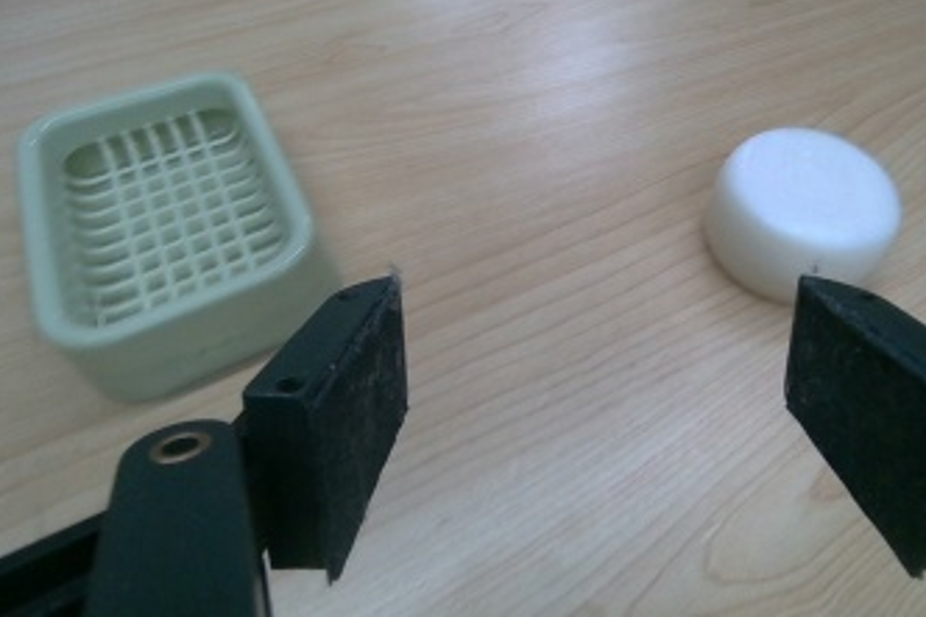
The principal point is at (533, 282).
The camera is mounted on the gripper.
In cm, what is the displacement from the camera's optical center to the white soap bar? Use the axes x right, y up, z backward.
(9.2, 2.3, -20.4)
